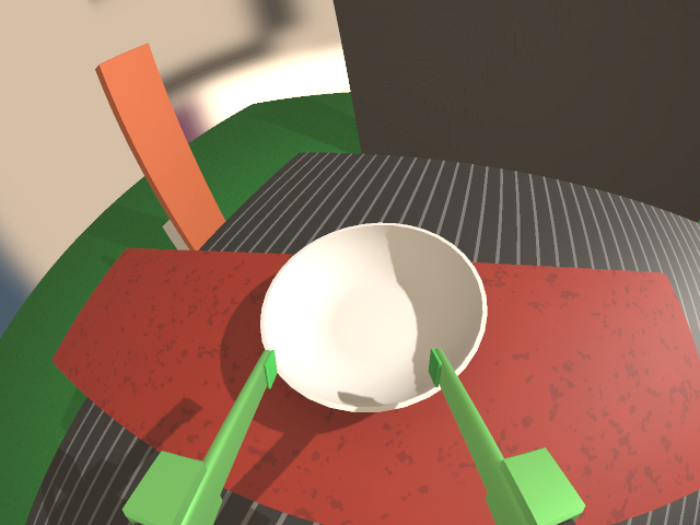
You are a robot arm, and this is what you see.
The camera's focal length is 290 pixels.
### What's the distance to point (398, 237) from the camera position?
23.2 cm.

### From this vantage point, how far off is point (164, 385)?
19.5 cm.

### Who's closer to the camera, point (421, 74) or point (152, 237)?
Point (421, 74).

